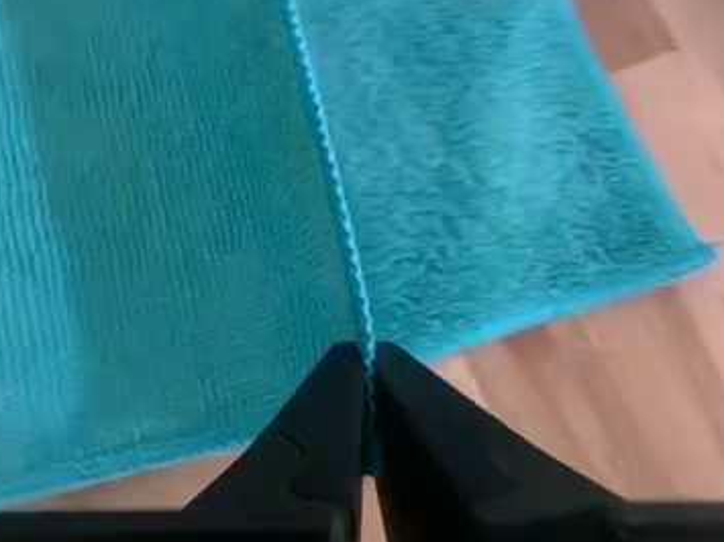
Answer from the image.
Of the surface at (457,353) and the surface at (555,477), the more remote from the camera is the surface at (457,353).
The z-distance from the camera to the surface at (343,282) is 14.6 cm.
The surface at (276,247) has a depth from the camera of 14.9 cm.
